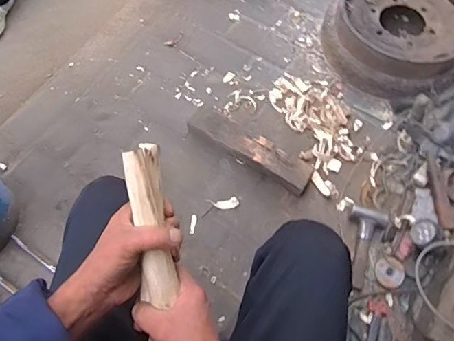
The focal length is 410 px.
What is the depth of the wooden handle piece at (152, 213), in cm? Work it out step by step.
Endpoints: (140, 143), (162, 309)
Actual size ≈ 19.7 cm
Size in the image = √((162 - 140)² + (309 - 143)²) = 167 px
Depth = focal length × actual size / size in the image = 410 × 19.7 / 167 = 48.4 cm
